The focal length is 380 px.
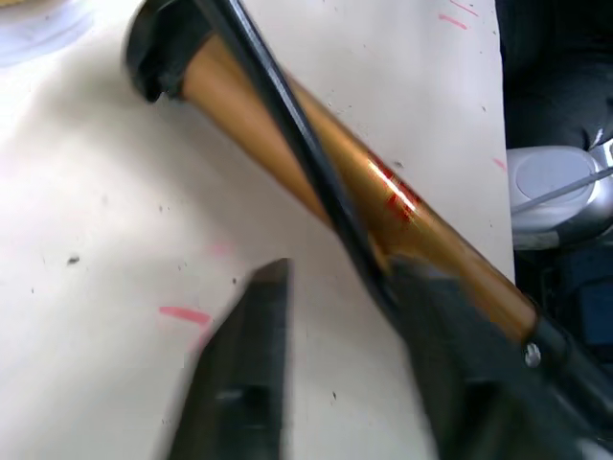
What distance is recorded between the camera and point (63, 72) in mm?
118

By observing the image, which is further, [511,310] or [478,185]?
[478,185]

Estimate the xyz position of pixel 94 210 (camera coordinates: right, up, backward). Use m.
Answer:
(-0.059, 0.006, -0.106)

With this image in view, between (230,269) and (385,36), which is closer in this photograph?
(230,269)

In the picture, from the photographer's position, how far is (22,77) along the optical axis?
0.112 metres

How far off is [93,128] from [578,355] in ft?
0.532

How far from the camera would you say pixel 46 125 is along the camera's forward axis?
110 millimetres

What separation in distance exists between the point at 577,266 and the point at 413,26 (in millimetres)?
228

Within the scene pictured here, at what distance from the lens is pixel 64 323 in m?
0.093

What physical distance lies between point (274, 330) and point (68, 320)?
0.059 metres

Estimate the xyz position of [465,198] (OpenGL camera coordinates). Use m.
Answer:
(0.073, 0.014, -0.168)

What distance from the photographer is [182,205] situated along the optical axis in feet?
0.383

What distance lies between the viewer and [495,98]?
0.212m

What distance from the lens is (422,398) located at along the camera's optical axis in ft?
0.242

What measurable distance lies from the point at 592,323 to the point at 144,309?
0.293 m

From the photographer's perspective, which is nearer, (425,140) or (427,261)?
(427,261)

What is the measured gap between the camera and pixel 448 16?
224 millimetres
